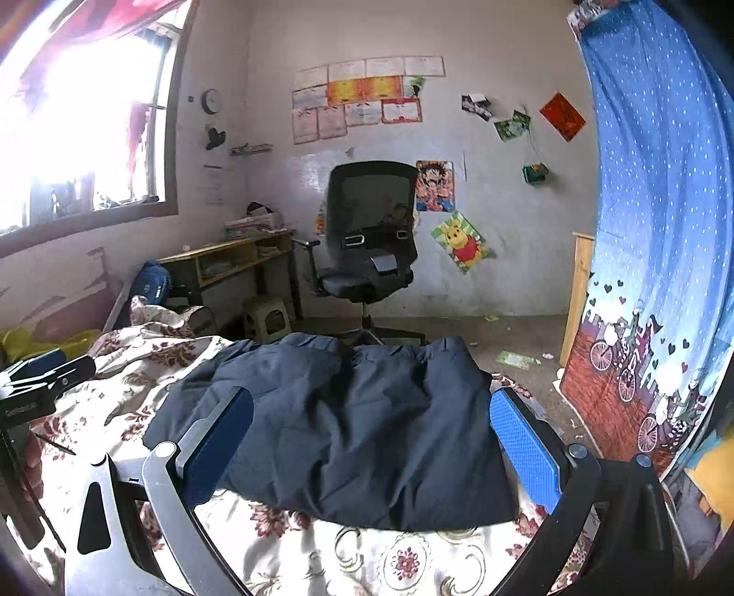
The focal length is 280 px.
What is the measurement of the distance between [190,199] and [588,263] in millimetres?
2139

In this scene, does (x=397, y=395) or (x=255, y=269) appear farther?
(x=255, y=269)

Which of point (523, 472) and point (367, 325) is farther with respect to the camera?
point (367, 325)

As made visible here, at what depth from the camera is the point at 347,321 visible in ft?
6.85

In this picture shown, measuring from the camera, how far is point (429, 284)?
2.00m

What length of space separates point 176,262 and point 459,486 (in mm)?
1199

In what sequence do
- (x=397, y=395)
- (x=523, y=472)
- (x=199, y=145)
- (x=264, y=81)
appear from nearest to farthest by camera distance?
(x=523, y=472)
(x=397, y=395)
(x=199, y=145)
(x=264, y=81)

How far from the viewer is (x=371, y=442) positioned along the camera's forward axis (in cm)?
28.7

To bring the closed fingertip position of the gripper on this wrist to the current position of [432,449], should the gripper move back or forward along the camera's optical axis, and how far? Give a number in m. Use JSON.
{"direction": "forward", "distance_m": 0.145}

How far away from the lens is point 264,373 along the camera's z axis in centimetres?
38.6

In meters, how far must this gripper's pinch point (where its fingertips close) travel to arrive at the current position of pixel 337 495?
0.20

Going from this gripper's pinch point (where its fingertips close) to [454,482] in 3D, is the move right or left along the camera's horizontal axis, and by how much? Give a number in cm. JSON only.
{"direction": "right", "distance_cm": 8.4}

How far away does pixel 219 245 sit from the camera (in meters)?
1.13

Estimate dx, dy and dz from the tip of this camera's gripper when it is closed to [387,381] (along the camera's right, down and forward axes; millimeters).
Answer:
(21, 66, 251)

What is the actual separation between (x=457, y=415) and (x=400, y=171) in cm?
104.3

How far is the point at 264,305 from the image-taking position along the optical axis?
5.661ft

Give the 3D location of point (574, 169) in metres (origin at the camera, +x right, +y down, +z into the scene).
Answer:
(1.541, -1.045, 1.528)

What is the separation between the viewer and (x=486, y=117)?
1533mm

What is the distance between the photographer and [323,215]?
6.387 ft

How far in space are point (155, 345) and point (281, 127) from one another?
184.7cm

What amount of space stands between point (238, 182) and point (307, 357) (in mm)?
1941

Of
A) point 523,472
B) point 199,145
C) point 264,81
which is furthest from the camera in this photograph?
point 264,81

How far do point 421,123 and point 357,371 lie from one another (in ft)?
6.12

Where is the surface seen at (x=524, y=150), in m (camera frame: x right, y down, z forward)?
(1.094, -1.122, 1.566)

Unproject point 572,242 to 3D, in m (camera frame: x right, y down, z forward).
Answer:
(1.540, -0.491, 1.713)

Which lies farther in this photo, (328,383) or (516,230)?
(516,230)

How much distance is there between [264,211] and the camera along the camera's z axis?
6.038 ft
